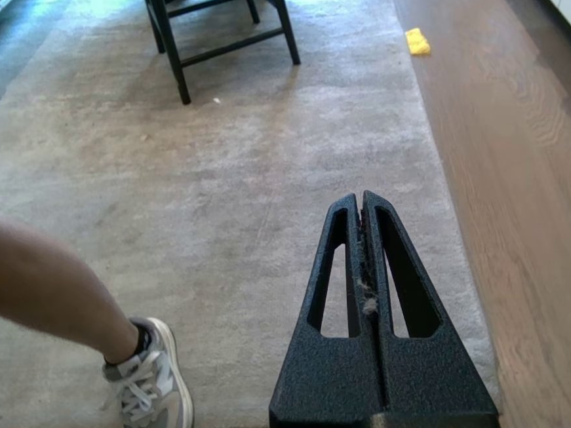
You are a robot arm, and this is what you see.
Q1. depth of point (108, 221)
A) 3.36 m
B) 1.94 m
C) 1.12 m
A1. C)

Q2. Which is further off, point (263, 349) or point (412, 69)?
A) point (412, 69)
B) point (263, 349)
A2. A)

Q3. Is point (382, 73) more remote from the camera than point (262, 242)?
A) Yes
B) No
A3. A)

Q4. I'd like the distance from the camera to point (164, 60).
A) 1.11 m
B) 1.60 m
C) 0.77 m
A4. B)

